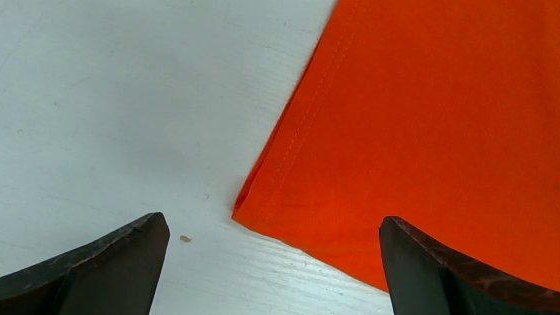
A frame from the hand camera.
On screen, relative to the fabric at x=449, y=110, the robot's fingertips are lower.
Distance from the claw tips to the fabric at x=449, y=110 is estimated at 15.6 centimeters.
